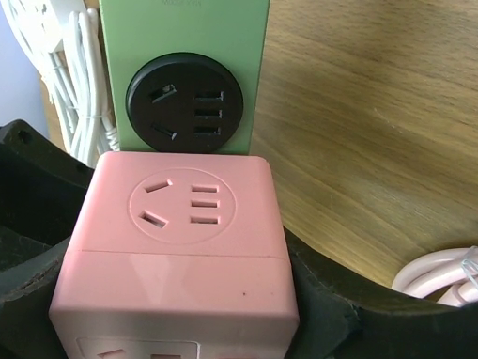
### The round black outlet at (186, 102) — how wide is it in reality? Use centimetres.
around 3.6 centimetres

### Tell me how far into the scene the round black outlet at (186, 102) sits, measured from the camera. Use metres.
around 0.113 metres

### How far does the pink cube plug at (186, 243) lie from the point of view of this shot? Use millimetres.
around 98 millimetres

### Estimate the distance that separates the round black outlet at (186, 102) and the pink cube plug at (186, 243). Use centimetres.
around 4.3 centimetres

